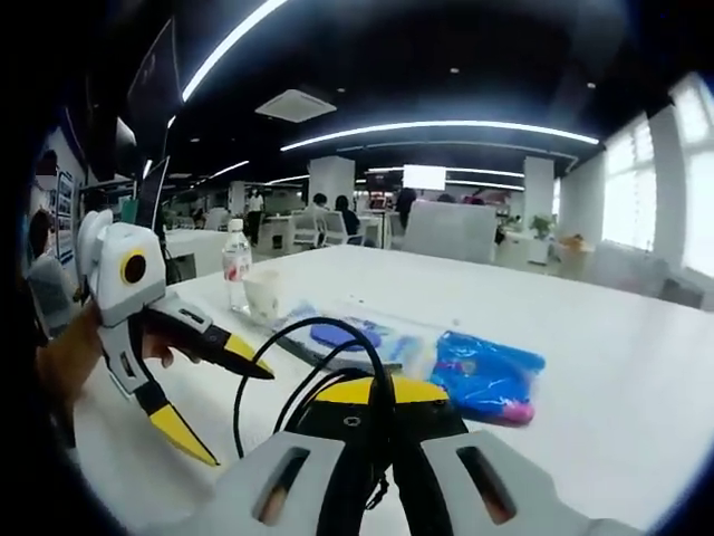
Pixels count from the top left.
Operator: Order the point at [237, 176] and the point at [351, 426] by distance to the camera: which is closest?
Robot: Of the point at [237, 176] and the point at [351, 426], the shallower in depth is the point at [351, 426].
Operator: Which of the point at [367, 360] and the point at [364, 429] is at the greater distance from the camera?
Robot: For the point at [367, 360] versus the point at [364, 429], the deeper object is the point at [367, 360].
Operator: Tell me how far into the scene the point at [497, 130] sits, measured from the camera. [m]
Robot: Looking through the camera, the point at [497, 130] is about 3.47 m away.
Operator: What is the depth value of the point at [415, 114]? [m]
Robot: The point at [415, 114] has a depth from the camera of 3.26 m.
